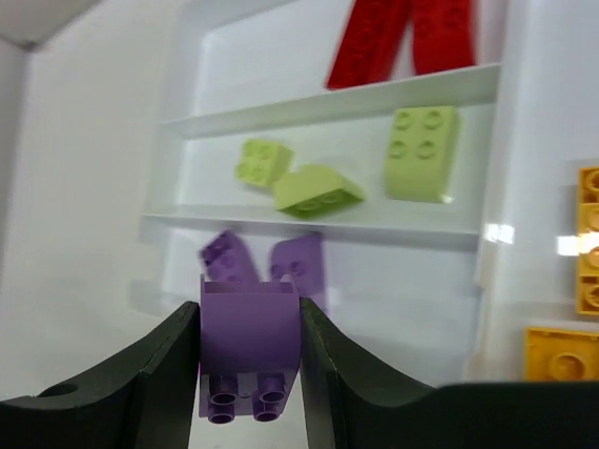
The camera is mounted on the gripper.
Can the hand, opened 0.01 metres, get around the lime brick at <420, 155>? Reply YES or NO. NO
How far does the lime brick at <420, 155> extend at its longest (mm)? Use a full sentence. A ruler laid along the lime brick at <420, 155> would read about 50 millimetres.
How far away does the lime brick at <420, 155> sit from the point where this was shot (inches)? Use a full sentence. The distance from the camera to the lime brick at <420, 155> is 9 inches.
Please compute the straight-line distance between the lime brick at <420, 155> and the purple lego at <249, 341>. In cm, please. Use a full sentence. The direct distance between the lime brick at <420, 155> and the purple lego at <249, 341> works out to 15 centimetres.
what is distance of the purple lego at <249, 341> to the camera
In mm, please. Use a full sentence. The depth of the purple lego at <249, 341> is 128 millimetres.
